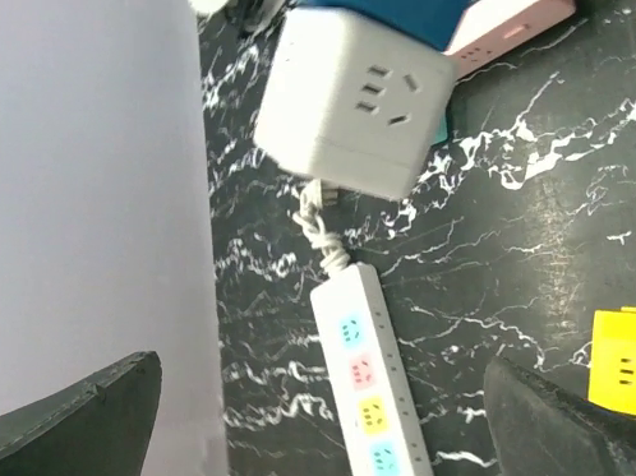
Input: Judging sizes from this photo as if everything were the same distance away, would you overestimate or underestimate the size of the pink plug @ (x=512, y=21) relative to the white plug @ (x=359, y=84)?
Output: underestimate
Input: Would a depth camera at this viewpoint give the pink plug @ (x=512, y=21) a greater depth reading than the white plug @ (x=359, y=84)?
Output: yes
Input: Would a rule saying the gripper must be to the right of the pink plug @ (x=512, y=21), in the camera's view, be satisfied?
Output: no
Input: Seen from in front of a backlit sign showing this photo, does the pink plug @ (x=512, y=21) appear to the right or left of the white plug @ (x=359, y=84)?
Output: right
